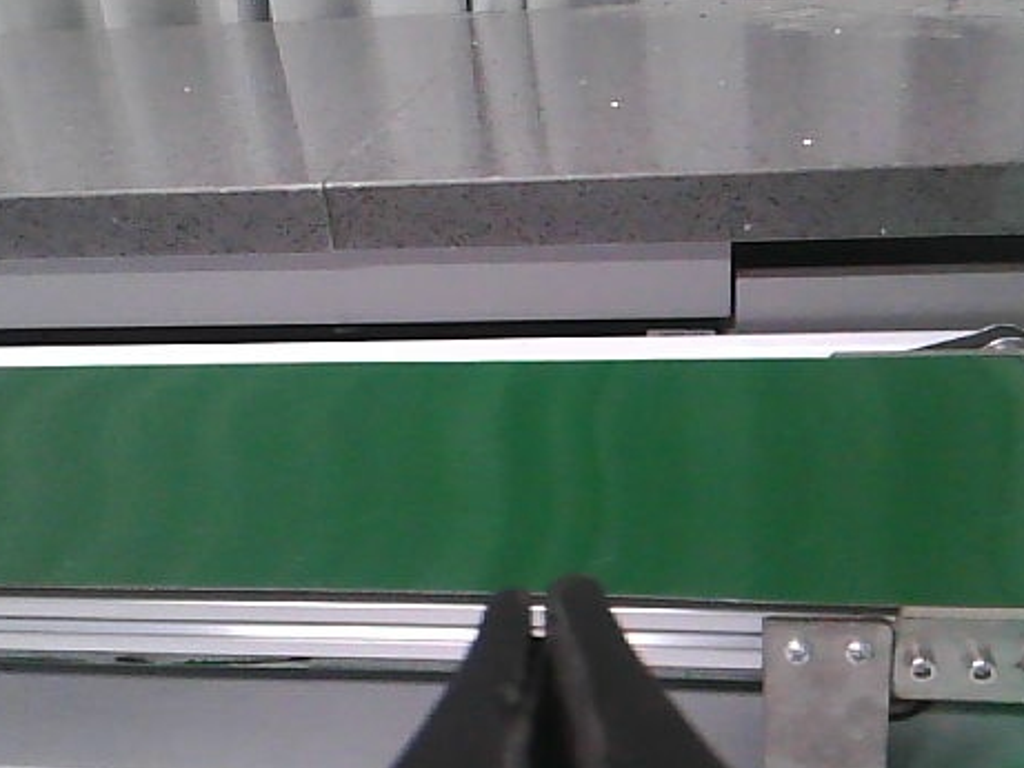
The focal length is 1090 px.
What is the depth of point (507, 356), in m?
0.609
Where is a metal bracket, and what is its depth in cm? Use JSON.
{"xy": [822, 662], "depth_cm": 29.3}
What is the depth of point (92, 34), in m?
1.184
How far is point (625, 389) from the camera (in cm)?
40.8
